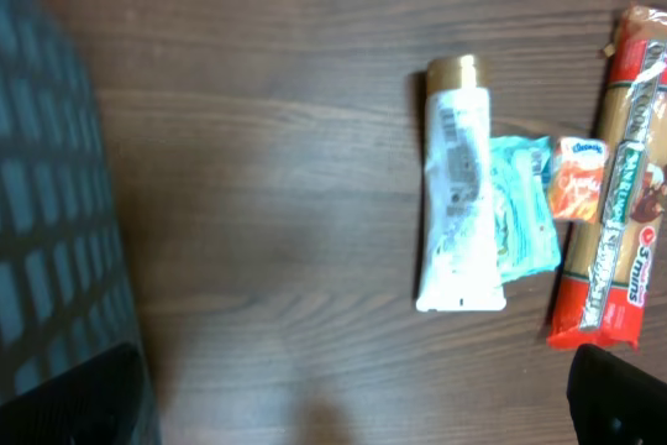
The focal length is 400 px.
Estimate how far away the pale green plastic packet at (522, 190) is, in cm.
35.4
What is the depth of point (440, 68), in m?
0.306
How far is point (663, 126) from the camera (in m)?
0.354
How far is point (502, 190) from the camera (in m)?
0.345
